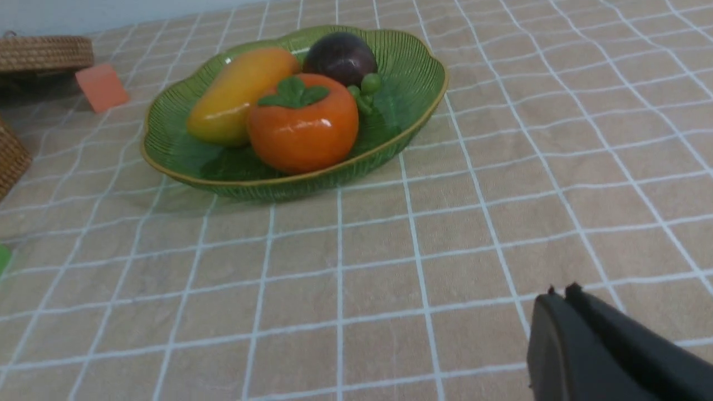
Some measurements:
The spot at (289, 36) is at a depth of 50.8 centimeters.
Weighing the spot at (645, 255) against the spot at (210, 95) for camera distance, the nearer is the spot at (645, 255).
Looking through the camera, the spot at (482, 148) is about 38.5 centimeters away.
